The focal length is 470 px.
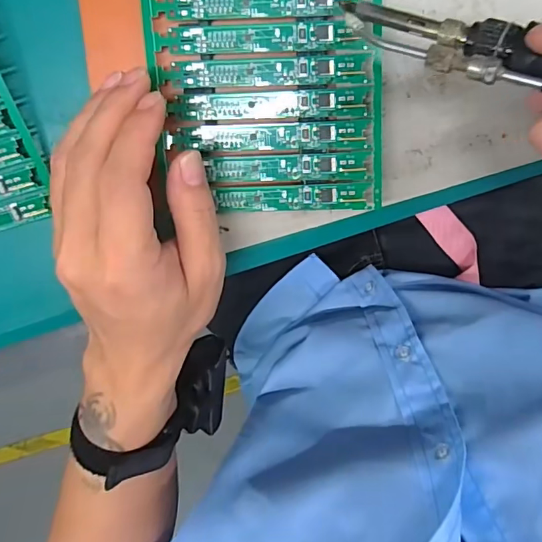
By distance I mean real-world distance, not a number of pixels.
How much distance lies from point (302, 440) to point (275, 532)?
0.075 m

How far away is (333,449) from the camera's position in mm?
333

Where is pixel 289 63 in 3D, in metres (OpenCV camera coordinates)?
(0.010, -0.108, 0.229)

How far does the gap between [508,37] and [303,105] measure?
0.341 feet

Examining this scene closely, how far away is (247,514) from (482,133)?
0.258 m

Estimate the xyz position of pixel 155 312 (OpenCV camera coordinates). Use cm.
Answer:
(-5.4, 1.8, 23.7)

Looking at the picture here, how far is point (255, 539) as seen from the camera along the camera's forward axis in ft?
0.923

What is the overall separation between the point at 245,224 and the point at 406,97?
11.7 centimetres

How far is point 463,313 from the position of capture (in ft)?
1.212

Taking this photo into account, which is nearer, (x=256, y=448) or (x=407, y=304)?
(x=256, y=448)

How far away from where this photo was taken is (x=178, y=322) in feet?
0.830

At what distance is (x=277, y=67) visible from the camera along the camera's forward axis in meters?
0.230

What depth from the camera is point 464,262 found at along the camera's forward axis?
451 mm

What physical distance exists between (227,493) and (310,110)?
241 mm

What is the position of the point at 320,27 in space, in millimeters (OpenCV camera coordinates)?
(25, -123, 220)

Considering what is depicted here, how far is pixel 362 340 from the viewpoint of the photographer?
0.382 meters

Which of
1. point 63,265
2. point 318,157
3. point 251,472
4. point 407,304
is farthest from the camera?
point 407,304

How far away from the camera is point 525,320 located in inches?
13.52

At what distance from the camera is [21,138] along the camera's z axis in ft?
0.844

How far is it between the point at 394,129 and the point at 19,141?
20.6cm

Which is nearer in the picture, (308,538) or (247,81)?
(247,81)

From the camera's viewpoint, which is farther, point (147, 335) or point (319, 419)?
point (319, 419)

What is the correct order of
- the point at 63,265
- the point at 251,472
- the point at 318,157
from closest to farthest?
the point at 63,265 < the point at 318,157 < the point at 251,472
